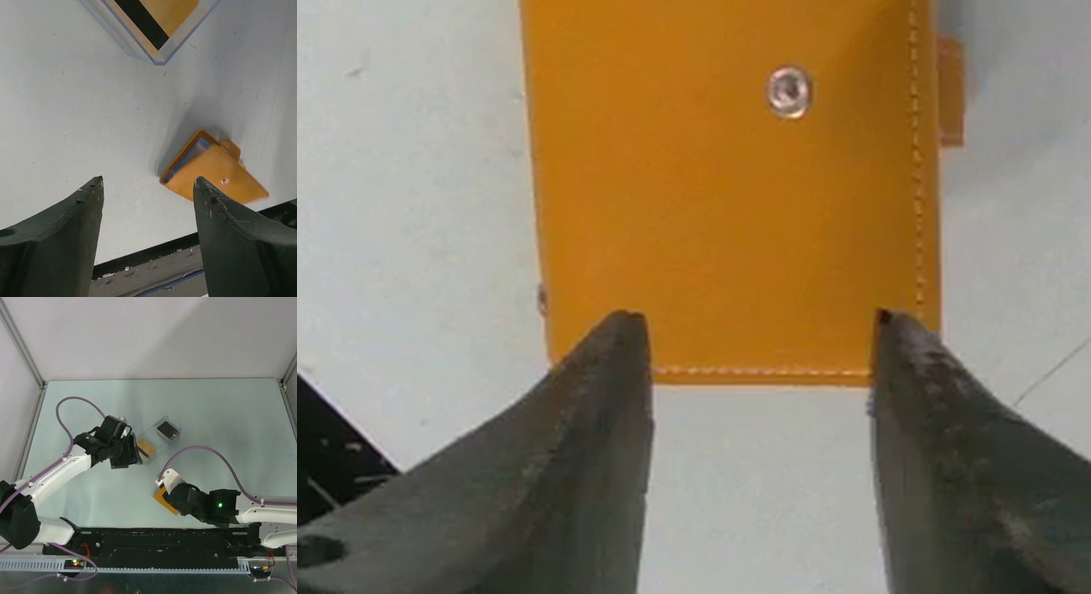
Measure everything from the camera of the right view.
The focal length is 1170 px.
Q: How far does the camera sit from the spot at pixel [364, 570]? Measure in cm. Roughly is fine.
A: 7cm.
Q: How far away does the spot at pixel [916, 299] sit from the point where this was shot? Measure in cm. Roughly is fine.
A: 20cm.
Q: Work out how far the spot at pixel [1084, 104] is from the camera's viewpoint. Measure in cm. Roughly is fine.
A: 25cm.
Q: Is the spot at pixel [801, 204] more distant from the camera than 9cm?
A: Yes.
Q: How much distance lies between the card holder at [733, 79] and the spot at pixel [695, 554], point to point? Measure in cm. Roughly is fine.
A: 10cm.
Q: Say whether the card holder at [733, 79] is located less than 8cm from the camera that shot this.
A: No.
